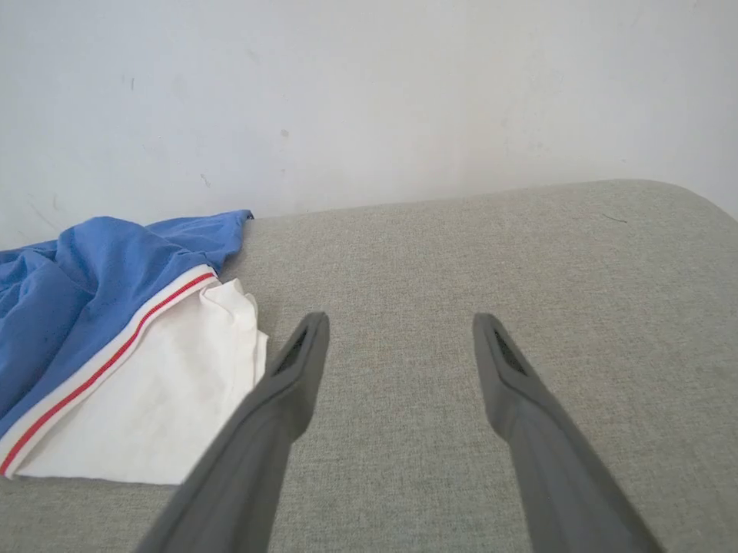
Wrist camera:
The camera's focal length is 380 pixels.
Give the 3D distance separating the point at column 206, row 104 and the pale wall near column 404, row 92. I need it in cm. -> 23
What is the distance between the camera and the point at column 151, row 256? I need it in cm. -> 29
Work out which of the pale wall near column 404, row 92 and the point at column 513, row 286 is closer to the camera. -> point at column 513, row 286
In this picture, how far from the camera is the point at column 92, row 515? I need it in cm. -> 19
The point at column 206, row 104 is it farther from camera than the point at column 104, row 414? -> yes
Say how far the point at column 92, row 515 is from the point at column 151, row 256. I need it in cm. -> 17
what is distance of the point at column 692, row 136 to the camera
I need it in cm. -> 43
